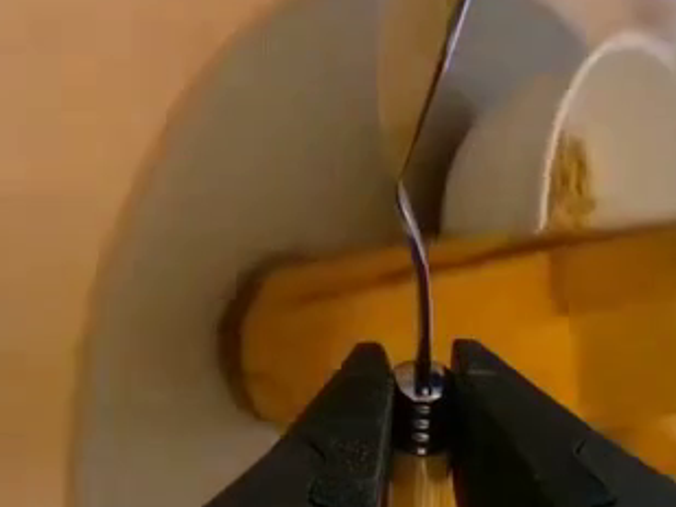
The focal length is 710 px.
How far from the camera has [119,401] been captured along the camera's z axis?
0.710 feet

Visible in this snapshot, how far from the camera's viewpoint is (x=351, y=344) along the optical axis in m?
0.207

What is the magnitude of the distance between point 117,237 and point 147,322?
0.094 feet

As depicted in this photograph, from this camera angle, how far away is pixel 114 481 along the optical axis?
0.217 meters

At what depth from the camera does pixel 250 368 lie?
0.759 ft

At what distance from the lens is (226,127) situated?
0.238 m

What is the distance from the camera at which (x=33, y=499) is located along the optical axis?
0.661 feet

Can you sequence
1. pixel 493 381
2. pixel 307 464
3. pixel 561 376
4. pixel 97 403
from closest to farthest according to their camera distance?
pixel 307 464, pixel 493 381, pixel 561 376, pixel 97 403

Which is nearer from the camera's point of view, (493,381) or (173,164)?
(493,381)

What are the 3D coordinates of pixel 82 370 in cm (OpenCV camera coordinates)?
(-7.5, 3.4, 20.9)

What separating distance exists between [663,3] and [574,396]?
1.223 feet

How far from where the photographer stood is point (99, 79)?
20.8cm

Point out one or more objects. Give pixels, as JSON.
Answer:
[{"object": "small wooden-handled spoon", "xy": [421, 31]}]

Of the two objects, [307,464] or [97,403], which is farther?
[97,403]

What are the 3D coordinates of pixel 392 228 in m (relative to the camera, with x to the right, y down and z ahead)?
(0.023, -0.010, 0.293)

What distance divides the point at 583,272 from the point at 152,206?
12.9cm

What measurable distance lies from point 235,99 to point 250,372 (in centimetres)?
9.1

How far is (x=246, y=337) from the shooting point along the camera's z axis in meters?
0.232
